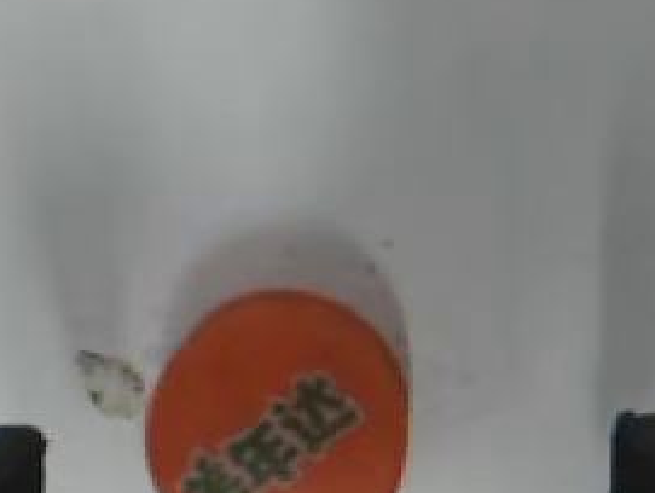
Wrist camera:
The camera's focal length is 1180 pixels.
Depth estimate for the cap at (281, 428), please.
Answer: Roughly 125 millimetres from the viewpoint.
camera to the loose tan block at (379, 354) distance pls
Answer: I don't see a loose tan block.
